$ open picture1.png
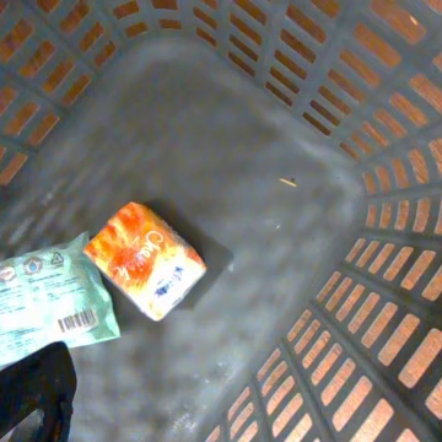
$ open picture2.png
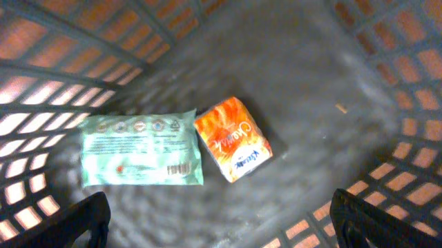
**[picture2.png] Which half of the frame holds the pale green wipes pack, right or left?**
left

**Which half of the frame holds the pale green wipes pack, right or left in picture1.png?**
left

